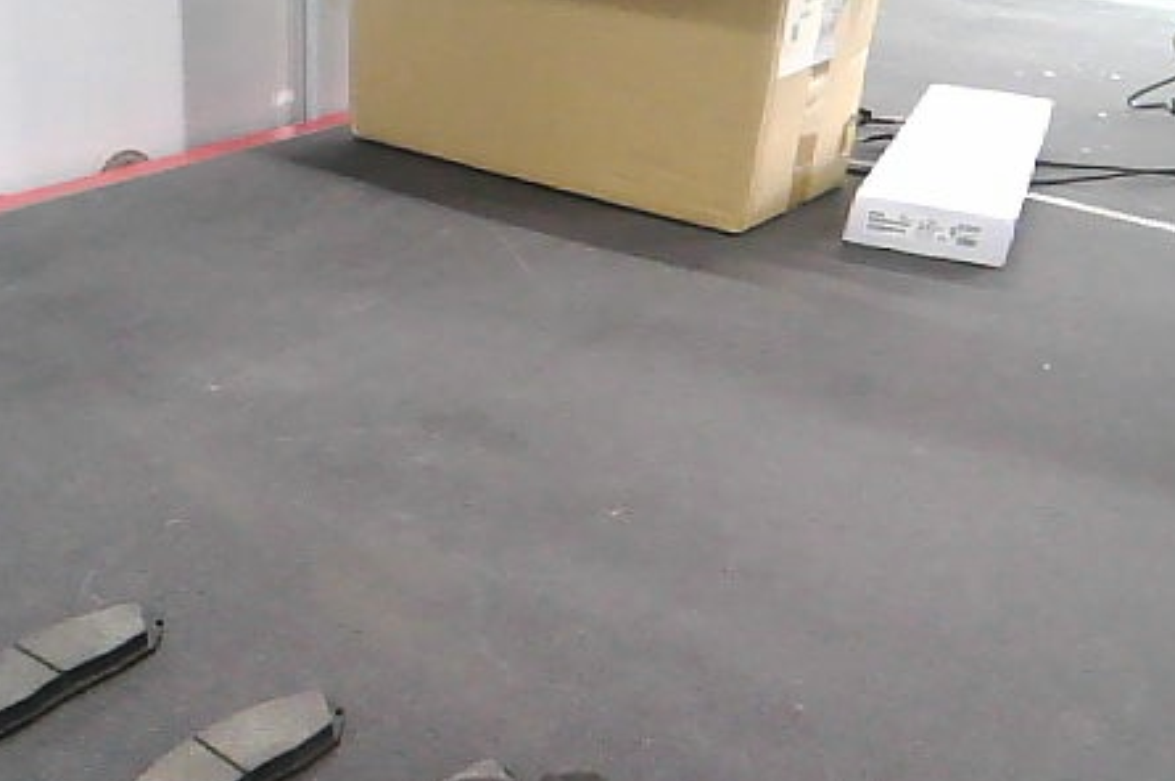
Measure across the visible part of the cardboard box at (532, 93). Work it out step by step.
Actual span ≈ 51.0 cm
Endpoints: (352, 93), (859, 93)
Span in the image = 859 - 352 = 507 px
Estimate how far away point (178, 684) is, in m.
0.57
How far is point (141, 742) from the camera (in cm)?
53.5
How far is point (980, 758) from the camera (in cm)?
56.3
